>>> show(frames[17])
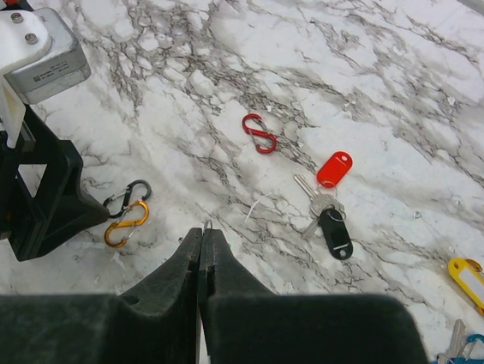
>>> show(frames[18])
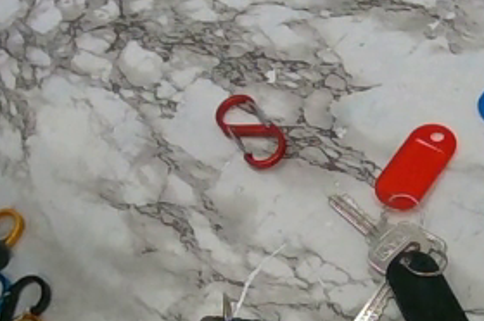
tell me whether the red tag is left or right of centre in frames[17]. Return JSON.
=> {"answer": "right"}
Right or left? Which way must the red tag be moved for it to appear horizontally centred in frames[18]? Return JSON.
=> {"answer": "left"}
